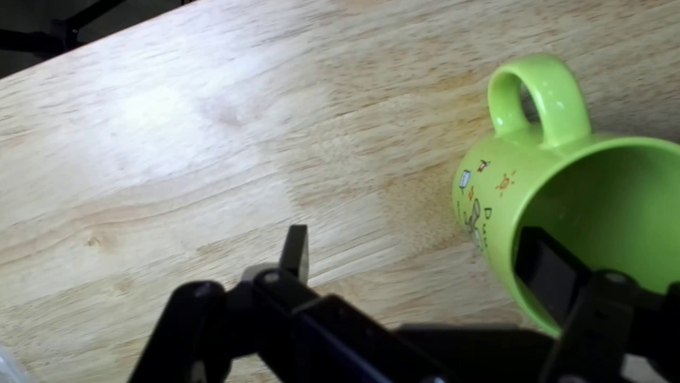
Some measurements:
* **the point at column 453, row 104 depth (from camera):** 0.231 m
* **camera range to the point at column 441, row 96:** 0.230 m
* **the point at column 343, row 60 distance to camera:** 0.228 m
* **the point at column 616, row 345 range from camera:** 0.082 m
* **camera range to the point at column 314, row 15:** 0.223 m
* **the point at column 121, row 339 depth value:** 0.284 m
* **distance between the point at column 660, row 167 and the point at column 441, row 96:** 0.110 m
